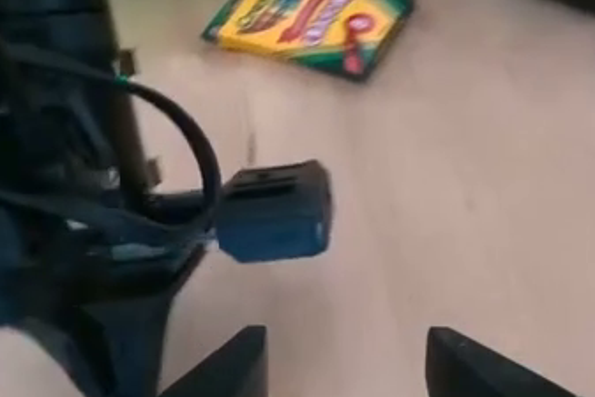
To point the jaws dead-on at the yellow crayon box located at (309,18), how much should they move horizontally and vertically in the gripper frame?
Move 0.6 centimetres to the left and 6.7 centimetres up.
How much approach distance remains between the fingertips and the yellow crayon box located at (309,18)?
Something like 26.9 centimetres.
